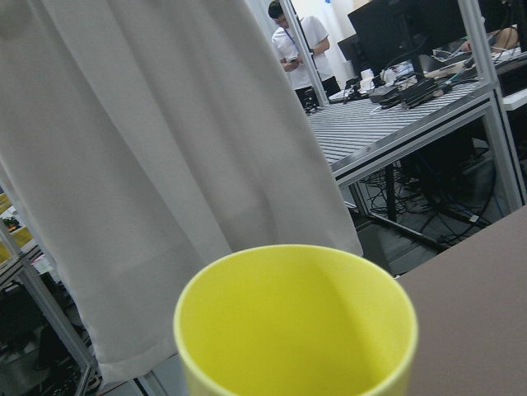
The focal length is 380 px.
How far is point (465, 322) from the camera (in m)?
0.322
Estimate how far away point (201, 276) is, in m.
0.133
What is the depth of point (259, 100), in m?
0.811
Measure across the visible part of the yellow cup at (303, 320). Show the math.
Actual size ≈ 7.0 cm
Edge pixels: (174, 320), (416, 320)
Apparent size = 416 − 174 = 242 px
